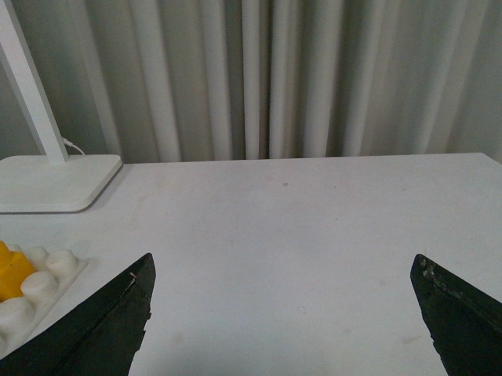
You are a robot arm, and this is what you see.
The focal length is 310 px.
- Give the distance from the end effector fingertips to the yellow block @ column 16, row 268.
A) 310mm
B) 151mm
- A) 310mm
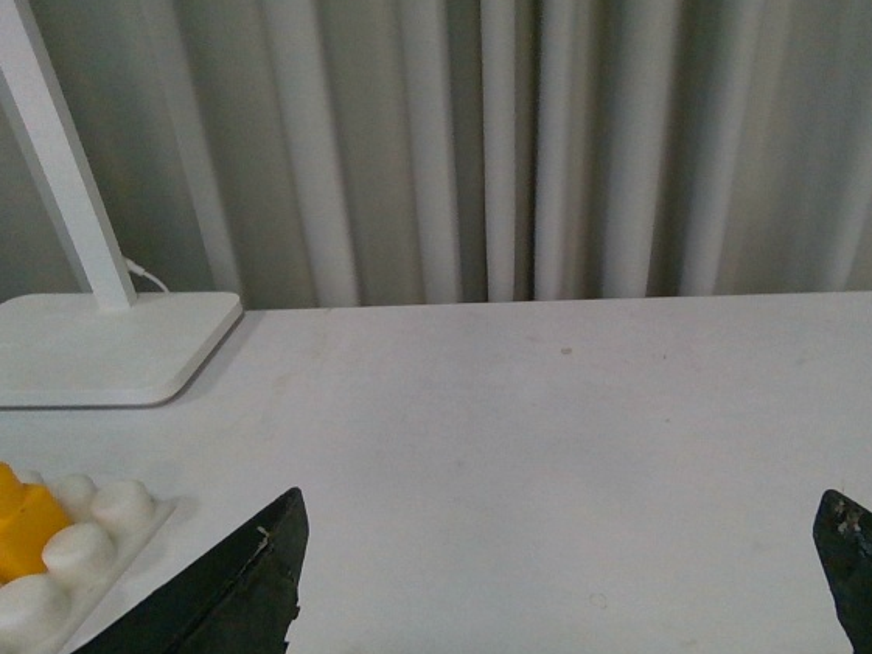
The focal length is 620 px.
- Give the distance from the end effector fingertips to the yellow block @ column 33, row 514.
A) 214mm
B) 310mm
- B) 310mm
